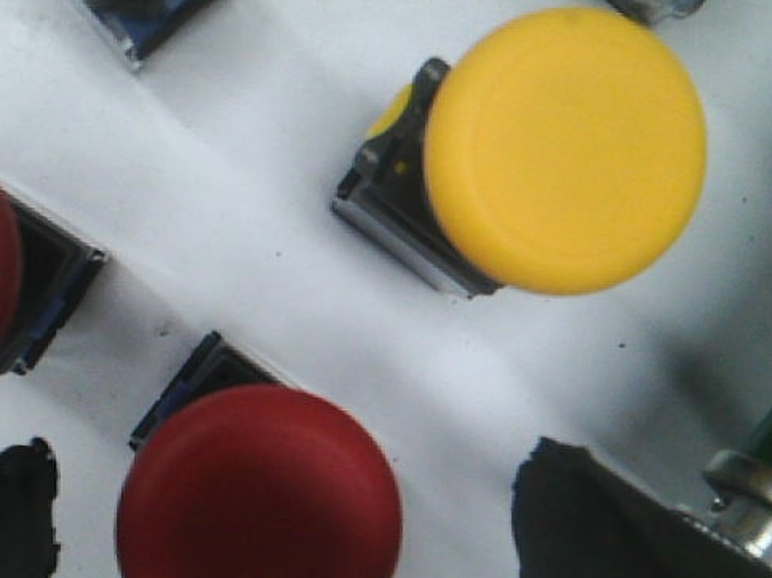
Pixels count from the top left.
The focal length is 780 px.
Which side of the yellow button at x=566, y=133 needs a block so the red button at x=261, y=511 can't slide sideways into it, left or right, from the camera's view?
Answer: left
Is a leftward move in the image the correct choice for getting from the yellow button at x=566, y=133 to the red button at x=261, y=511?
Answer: yes
